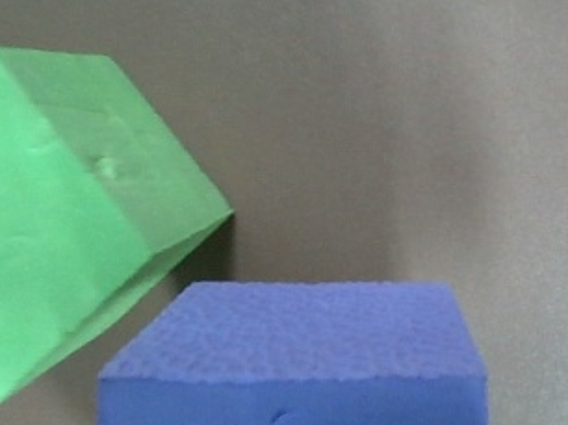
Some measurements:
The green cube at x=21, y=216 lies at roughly 17cm from the camera.
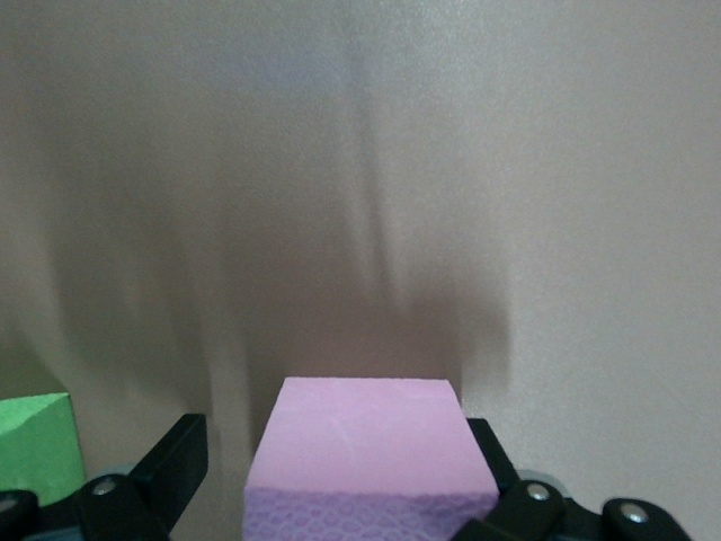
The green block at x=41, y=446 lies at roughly 15cm from the camera.
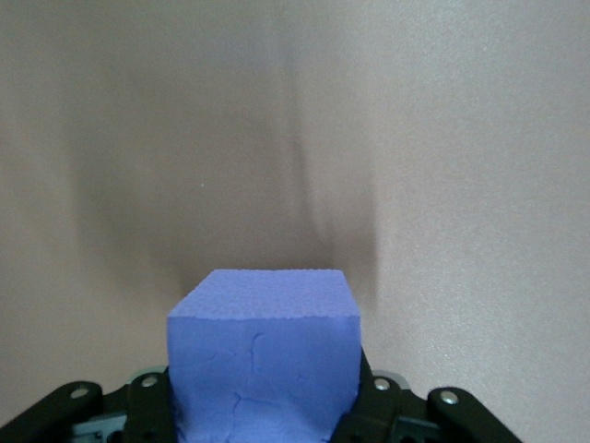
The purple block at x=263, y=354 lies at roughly 11cm from the camera.
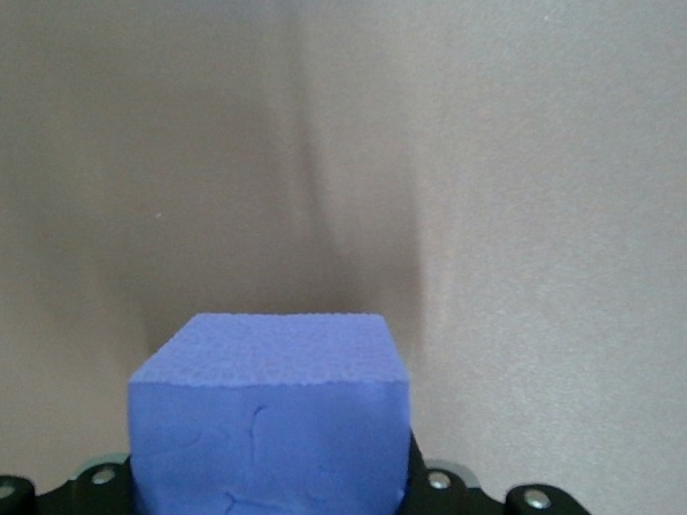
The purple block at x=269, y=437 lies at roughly 11cm from the camera.
